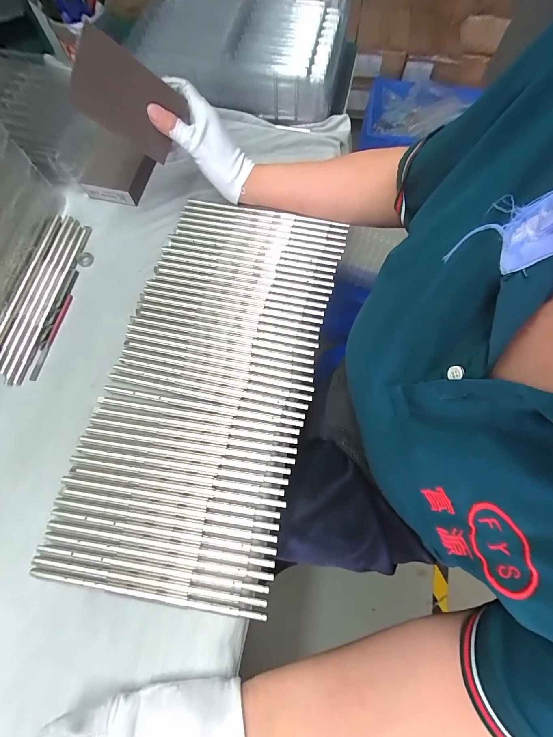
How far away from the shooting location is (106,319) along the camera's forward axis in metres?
0.370

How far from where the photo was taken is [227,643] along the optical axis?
0.263 metres

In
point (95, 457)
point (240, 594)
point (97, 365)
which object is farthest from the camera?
point (97, 365)

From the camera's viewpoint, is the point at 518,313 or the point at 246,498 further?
the point at 246,498

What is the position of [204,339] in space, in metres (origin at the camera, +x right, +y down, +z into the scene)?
(-0.080, -0.033, 0.349)

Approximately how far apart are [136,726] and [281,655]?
2.352ft

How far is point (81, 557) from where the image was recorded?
284 millimetres

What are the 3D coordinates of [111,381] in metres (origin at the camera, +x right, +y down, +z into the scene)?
(-0.178, 0.014, 0.339)

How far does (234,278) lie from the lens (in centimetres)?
37.2

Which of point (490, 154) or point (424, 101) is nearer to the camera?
point (490, 154)

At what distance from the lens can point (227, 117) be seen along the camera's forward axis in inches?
16.93

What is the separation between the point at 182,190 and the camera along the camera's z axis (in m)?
0.417

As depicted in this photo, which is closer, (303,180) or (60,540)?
(60,540)

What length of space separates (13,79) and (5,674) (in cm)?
69.3

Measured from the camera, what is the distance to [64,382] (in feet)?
1.132

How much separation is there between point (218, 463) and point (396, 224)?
345 millimetres

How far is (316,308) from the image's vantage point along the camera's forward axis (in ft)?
1.175

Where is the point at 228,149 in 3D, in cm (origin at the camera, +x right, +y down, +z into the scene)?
(-5.4, -24.6, 35.3)

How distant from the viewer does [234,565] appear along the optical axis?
27.9 centimetres

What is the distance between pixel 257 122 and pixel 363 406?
16.67 inches

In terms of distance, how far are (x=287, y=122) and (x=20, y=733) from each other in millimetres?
703

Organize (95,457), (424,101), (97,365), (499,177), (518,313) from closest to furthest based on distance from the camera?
(518,313) < (499,177) < (95,457) < (97,365) < (424,101)

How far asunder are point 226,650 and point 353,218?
1.497ft
